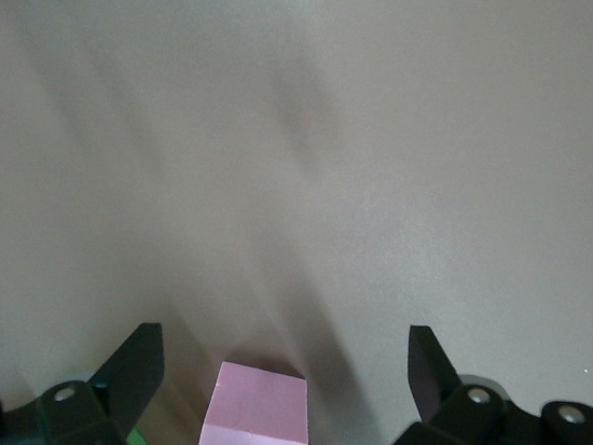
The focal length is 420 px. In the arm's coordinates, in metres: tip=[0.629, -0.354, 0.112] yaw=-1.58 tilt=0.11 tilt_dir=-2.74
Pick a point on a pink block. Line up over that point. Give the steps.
Pink block: pixel (259, 407)
Spot straight below the gripper: (288, 252)
Gap right in the image ≈ -0.020 m
Gap up in the image ≈ -0.090 m
Image right, in the arm's axes = (cos(yaw), sin(yaw)) = (cos(-1.58), sin(-1.58)) = (-0.009, -1.000)
Image up, in the arm's axes = (-sin(yaw), cos(yaw)) = (1.000, -0.009)
Move = gap right × image right + gap up × image up = -0.020 × (-0.009, -1.000) + (-0.090) × (1.000, -0.009) = (-0.090, 0.021) m
Target = tip + move = (0.629, -0.354) + (-0.090, 0.021) = (0.539, -0.333) m
Length of the move = √((-0.090)² + 0.021²) = 0.092 m
Lined up already (within 0.02 m)? 0.092 ≥ 0.02, so no
